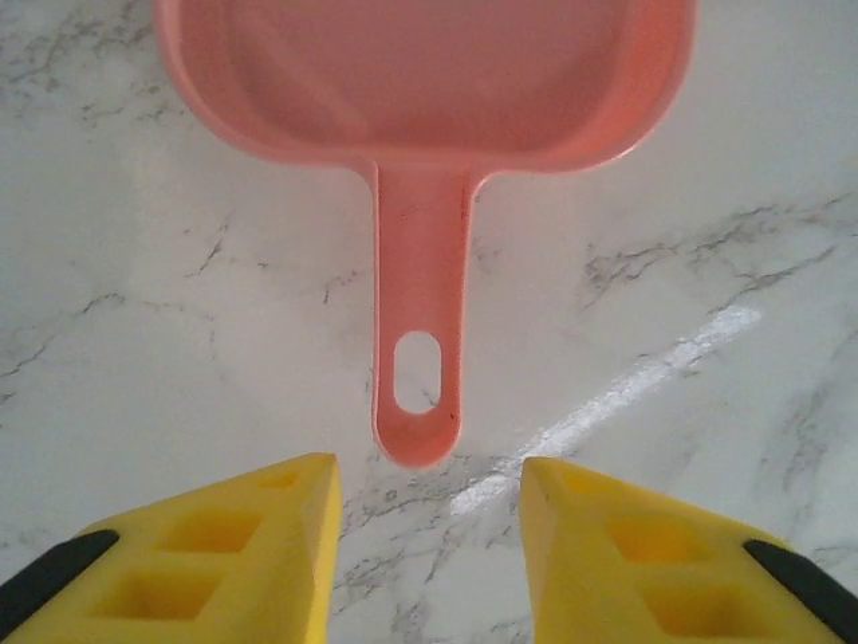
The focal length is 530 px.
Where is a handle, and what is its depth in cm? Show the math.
Position in the image: (421, 201)
Opposite edges: (423, 467), (425, 168)
Size in pixels = sqrt((425 - 423)^2 + (467 - 168)^2) = 299 px
True size: about 7.9 cm
Distance from the camera = focal length * true size / size in pixels = 530 * 7.9 / 299 = 14.0 cm
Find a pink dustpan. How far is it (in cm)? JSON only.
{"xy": [431, 97], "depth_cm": 16.2}
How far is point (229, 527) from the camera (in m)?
0.075
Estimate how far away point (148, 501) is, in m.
0.195
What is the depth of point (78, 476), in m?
0.191
